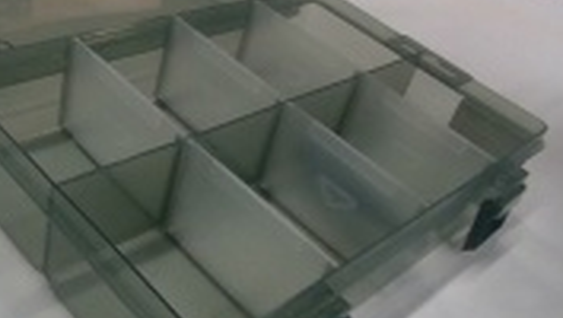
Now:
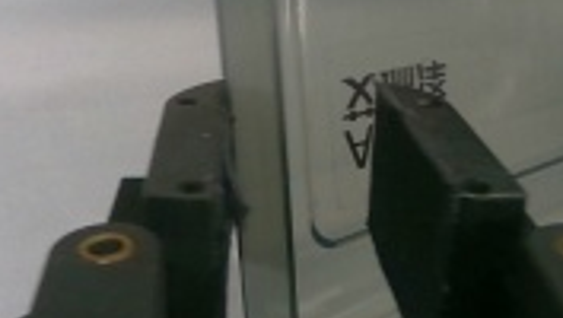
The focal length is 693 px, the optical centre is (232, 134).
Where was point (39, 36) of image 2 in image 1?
out of view
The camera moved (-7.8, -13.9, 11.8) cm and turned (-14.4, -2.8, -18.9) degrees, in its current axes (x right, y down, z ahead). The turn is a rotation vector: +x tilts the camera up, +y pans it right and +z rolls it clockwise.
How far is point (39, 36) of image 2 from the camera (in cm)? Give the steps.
Match in image 1: out of view, so can't triangulate
Depth by eye ≈ 15.0 cm
